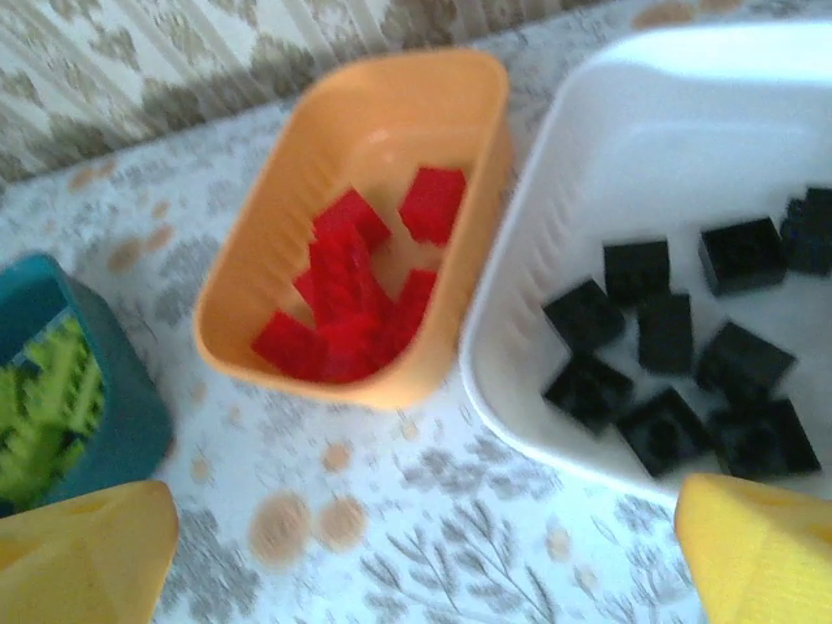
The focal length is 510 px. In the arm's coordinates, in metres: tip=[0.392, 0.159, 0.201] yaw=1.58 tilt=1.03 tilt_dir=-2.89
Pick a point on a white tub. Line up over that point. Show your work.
White tub: at (572, 195)
Going straight down, the gripper lands at: (567, 570)
Offset right in the picture: about 0.040 m
Offset up in the picture: about 0.206 m
Picture right, in the arm's axes = (cos(yaw), sin(yaw)) = (cos(1.58), sin(1.58)) = (-0.009, 1.000)
Picture up, in the arm's axes = (-sin(yaw), cos(yaw)) = (-1.000, -0.009)
Move = offset right * picture right + offset up * picture up = 0.040 * (-0.009, 1.000) + 0.206 * (-1.000, -0.009) = (-0.206, 0.038) m
Goal = tip + move = (0.392, 0.159) + (-0.206, 0.038) = (0.186, 0.197) m
Distance to move = sqrt((-0.206)^2 + 0.038^2) = 0.209 m
Lined up already (within 0.02 m)? 0.209 >= 0.02, so no
